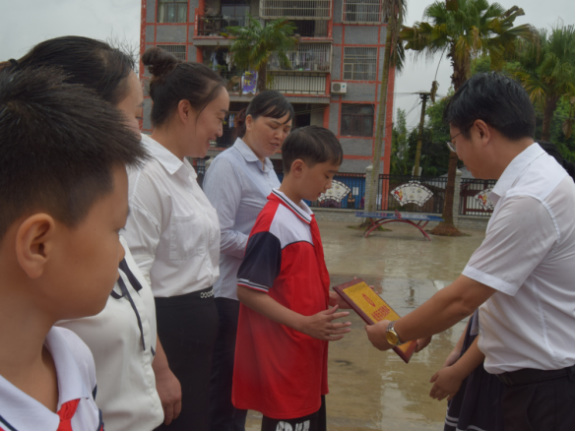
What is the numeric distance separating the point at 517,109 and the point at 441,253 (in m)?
9.11

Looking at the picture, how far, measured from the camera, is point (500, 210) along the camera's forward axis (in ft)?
5.32

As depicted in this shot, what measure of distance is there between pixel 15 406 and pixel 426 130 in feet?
104

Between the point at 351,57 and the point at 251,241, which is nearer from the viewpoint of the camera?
the point at 251,241

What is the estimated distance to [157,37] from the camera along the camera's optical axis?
24139 mm

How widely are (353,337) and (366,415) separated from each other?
1571 mm

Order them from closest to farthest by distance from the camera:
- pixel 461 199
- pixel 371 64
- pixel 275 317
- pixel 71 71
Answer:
pixel 71 71
pixel 275 317
pixel 461 199
pixel 371 64

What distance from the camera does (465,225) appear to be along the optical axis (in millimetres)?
15928

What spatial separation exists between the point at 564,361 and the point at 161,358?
1.19 m

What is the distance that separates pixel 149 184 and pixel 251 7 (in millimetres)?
24296

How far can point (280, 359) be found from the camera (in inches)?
77.7

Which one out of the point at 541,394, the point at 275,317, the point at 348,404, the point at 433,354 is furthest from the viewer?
the point at 433,354

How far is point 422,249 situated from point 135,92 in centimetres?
1000

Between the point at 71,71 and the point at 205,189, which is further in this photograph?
the point at 205,189

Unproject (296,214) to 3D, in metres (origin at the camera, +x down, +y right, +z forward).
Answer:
(-0.01, 0.04, 2.09)

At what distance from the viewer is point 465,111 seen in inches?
70.6

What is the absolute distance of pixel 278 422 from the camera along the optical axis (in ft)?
6.32

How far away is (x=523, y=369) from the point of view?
162 centimetres

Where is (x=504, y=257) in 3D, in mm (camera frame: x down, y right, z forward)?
(126, 652, 1561)

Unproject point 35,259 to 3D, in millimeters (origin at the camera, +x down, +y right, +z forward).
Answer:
(62, -356, 725)

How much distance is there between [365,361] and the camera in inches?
163

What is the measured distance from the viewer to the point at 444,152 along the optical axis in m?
30.1

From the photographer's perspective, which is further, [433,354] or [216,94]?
[433,354]
